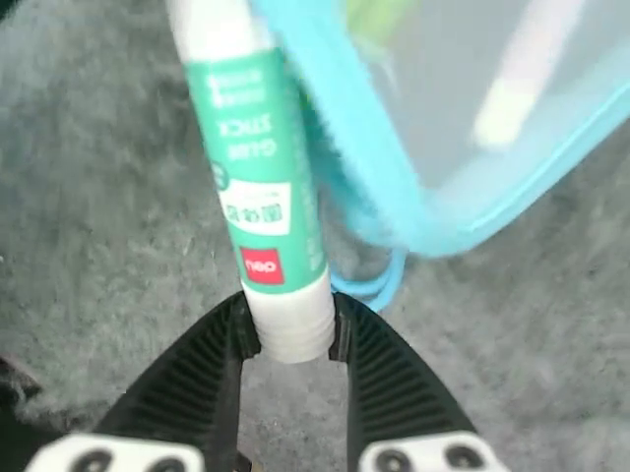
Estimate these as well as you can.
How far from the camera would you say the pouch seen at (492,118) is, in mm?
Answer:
Somewhere near 170 mm.
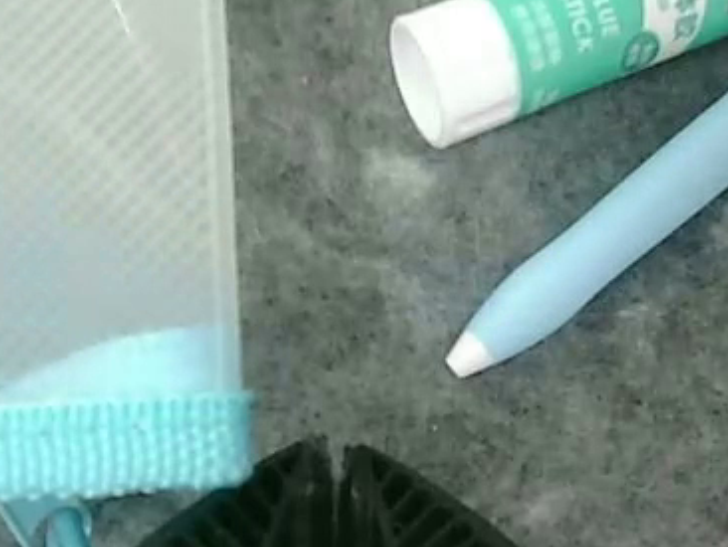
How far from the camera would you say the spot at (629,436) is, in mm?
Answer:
Somewhere near 143 mm.
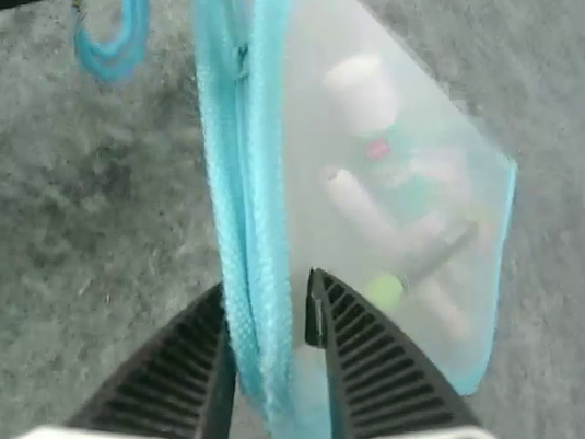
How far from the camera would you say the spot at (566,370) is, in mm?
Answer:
Somewhere near 278 mm.
